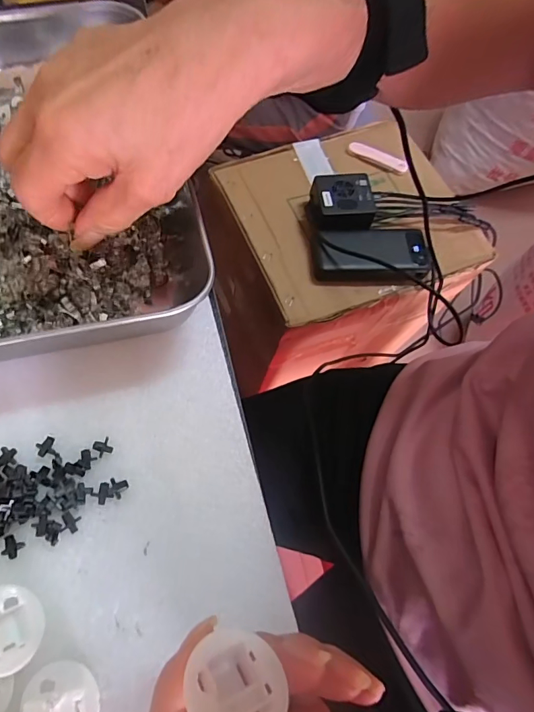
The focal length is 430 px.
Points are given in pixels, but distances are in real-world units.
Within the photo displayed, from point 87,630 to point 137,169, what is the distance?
20.9 cm

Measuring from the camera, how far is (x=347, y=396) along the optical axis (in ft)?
1.60

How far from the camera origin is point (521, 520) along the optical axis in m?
0.27

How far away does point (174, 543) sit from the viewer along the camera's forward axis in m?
0.20

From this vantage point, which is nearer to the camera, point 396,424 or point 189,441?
point 189,441

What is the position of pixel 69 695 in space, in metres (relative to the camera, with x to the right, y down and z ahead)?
(-0.084, 0.142, 0.164)

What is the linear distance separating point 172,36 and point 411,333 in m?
0.74

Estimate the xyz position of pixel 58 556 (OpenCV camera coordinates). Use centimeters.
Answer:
(-10.1, 9.7, 18.9)

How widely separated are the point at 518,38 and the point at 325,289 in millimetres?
377

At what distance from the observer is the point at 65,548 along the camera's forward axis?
190mm

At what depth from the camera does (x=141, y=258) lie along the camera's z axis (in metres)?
0.26

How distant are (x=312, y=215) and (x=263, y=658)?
576 millimetres

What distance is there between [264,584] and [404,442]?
7.68 inches

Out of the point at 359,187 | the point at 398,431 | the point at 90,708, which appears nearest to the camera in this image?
the point at 90,708

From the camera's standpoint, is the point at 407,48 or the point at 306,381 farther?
the point at 306,381

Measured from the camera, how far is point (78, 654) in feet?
0.58

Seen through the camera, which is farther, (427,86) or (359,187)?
(359,187)

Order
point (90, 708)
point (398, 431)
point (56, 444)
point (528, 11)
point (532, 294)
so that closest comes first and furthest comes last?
point (90, 708) → point (56, 444) → point (528, 11) → point (398, 431) → point (532, 294)

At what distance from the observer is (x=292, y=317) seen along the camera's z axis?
0.58 meters

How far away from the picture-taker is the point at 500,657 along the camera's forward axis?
269 millimetres

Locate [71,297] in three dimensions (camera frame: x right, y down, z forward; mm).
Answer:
(-114, -32, 229)

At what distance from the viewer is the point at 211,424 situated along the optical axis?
0.23 metres

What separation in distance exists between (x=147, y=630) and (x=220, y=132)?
0.747 feet
